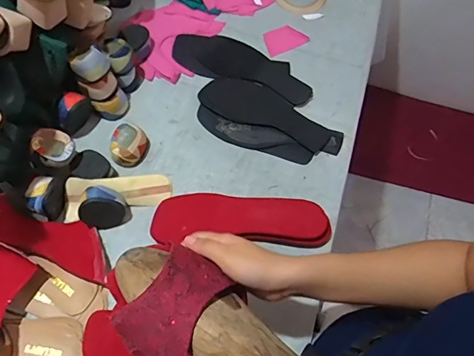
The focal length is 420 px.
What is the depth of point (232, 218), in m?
0.58
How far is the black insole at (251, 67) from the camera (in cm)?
73.2
